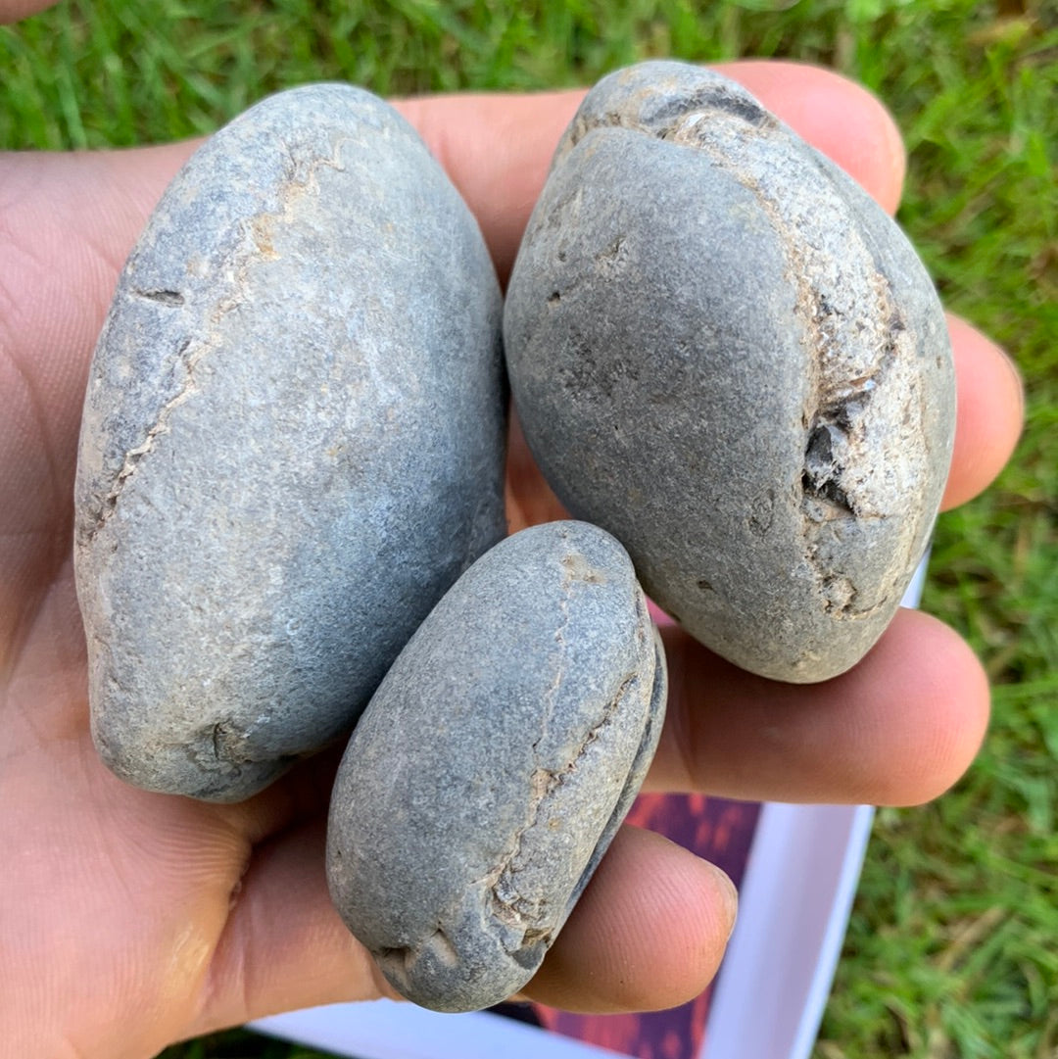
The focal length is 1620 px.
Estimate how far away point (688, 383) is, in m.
0.143
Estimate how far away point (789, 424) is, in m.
0.141
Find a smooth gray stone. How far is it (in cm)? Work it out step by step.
Position in the image: (282, 440)
Endpoints: (197, 794), (366, 95)
Size in the image = √((366 − 197)² + (794 − 95)²) = 719 px
Actual size ≈ 6.4 cm
Depth = focal length × actual size ÷ size in the image = 1620 × 6.4 ÷ 719 = 14.4 cm
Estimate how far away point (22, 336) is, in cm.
17.3
